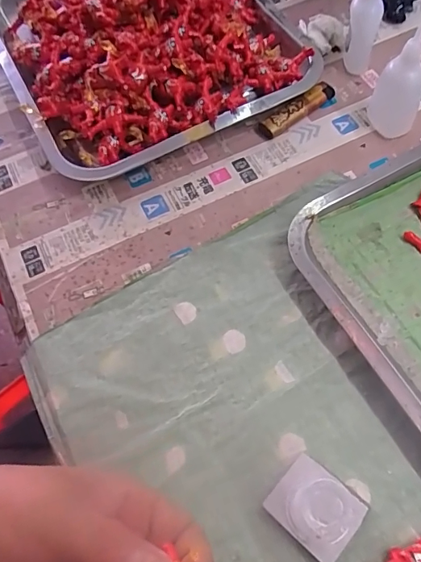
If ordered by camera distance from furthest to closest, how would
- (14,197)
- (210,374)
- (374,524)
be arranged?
(14,197)
(210,374)
(374,524)

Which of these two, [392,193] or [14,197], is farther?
[14,197]

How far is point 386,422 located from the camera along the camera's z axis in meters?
0.288

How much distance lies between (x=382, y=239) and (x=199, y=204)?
6.00 inches

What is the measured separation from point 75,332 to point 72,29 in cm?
27.5

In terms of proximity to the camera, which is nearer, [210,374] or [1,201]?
[210,374]

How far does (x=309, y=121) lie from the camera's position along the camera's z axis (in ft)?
1.352

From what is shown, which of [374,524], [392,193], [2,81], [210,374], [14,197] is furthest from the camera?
[2,81]

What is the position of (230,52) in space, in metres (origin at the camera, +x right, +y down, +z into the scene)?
(0.019, -0.212, 0.424)

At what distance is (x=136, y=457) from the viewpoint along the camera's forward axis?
29.4 cm

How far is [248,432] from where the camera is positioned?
0.295 metres

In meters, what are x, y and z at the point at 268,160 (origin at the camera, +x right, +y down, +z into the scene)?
(0.052, -0.107, 0.400)

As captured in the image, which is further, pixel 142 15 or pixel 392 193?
pixel 142 15

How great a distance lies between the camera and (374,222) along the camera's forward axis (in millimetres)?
353

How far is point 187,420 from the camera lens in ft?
0.990

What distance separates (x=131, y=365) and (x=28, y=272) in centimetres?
11.8

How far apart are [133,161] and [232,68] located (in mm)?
139

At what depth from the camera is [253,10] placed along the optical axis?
0.462 m

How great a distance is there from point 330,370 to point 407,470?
0.078 meters

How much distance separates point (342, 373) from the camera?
305 mm

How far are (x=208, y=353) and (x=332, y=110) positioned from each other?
0.847 ft

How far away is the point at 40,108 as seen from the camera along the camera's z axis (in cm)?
40.1

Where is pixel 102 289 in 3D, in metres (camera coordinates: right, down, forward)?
(-0.082, 0.007, 0.356)
